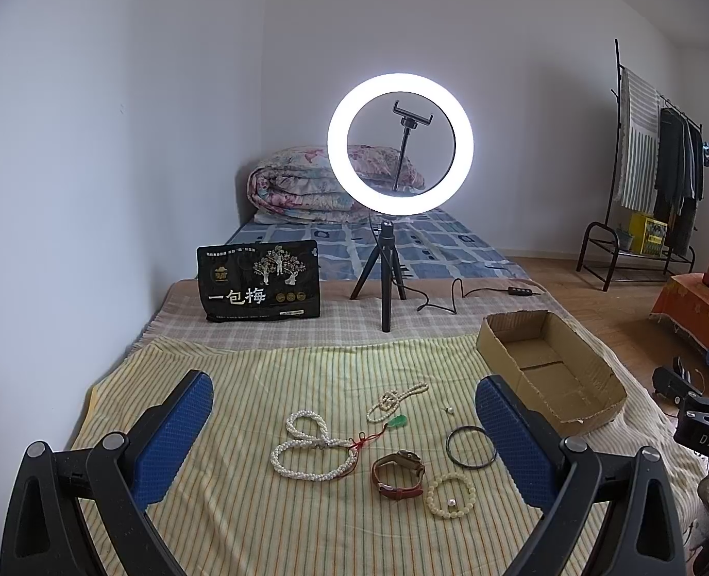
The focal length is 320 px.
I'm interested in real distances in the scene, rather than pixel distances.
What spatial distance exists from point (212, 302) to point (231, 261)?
0.088 meters

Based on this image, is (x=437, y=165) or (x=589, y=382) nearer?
(x=589, y=382)

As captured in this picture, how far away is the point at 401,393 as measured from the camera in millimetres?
448

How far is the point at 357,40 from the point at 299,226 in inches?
45.08

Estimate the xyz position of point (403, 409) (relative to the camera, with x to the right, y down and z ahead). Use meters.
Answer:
(0.069, 0.169, 0.417)

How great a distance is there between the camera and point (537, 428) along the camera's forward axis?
2.85 inches

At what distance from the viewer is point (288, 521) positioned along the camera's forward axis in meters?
0.259

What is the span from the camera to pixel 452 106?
0.464 m

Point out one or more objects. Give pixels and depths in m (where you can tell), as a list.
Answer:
- thin black bangle [471, 447]
- brown leather watch [398, 476]: 0.319 m
- cardboard box [550, 367]: 0.479 m
- small green pendant [396, 422]: 0.391 m
- long white bead necklace [313, 449]
- striped yellow cloth [248, 516]: 0.257 m

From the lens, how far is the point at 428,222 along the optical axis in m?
1.443

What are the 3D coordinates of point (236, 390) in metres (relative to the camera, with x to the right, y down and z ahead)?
(-0.171, 0.151, 0.426)

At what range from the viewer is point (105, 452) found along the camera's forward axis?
2.13 inches

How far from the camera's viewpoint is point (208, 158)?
2.835 feet

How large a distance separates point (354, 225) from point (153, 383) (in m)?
1.049

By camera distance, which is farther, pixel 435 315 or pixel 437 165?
pixel 437 165

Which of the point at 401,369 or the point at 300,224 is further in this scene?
the point at 300,224

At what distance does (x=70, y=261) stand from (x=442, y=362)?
0.607 metres

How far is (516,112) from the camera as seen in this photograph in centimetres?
156.6
